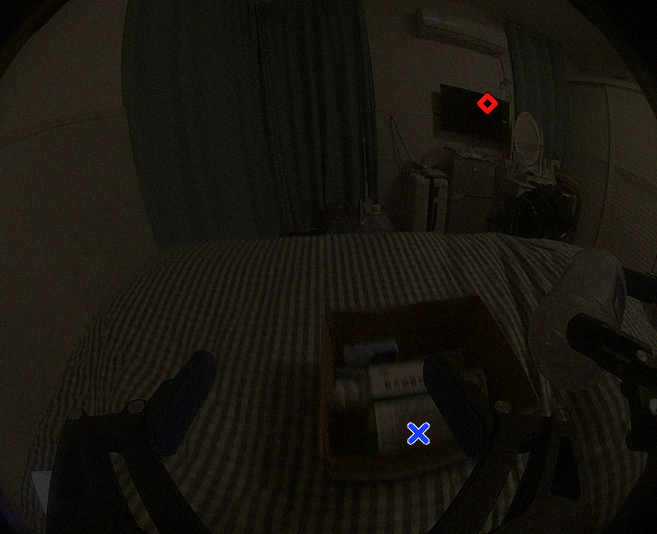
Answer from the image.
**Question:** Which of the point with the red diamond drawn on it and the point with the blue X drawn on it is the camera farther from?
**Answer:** The point with the red diamond drawn on it.

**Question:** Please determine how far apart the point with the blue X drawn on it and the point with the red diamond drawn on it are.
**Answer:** About 2505mm.

